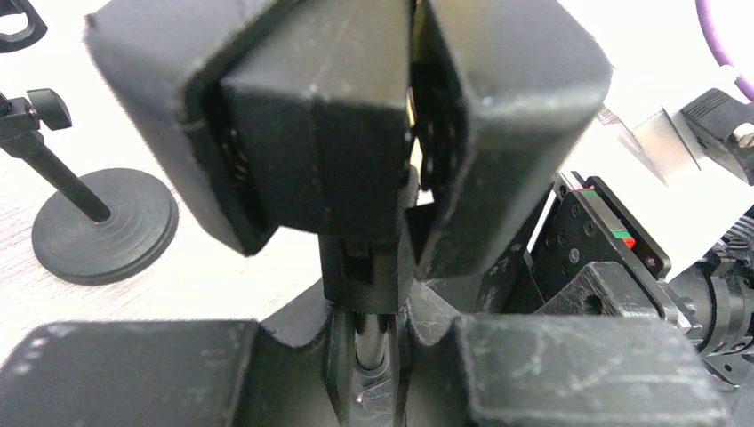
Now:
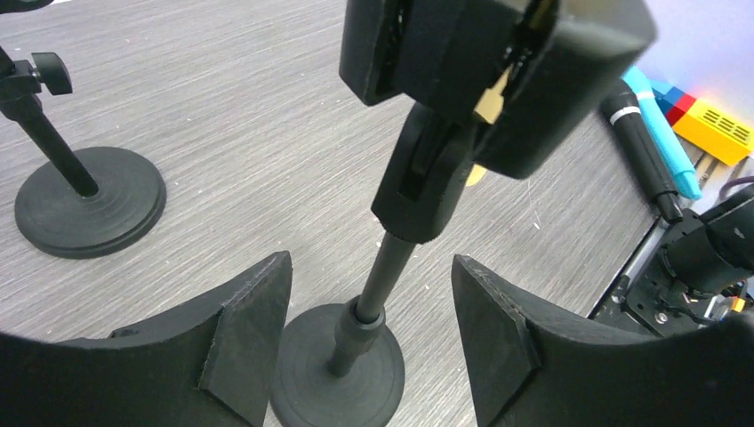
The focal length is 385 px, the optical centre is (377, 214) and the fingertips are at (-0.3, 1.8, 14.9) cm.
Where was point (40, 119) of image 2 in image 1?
[44, 154]
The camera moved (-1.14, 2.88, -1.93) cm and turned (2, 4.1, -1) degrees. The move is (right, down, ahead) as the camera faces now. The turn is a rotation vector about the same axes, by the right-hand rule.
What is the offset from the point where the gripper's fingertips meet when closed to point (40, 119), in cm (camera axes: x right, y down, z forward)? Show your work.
In image 1: (44, 154)
Lens distortion: small
Corrected for the turn = (44, 154) rotated by (-2, -4.1, 1) degrees = (-4, 158)
Parallax in x = -4 - 40 = -44 px
Pixels from centre = -4 - 377 = -381 px
Depth = (focal length * move right - pixels from centre * move ahead) / parallax = (385 * (-1.14) - (-381) * (-1.93)) / (-44) = (-438.9 - 735.33) / (-44) = -1174.23 / (-44) = 26.7 cm
Right of the camera ~ -23.7 cm
Down from the camera ~ -6.6 cm
Offset = (right, down, depth) - fingertips = (-23.7, -6.6, 26.7) - (-0.3, 1.8, 14.9) = (-23.4, -8.4, 11.8) cm
Is that point where the fingertips would close? no
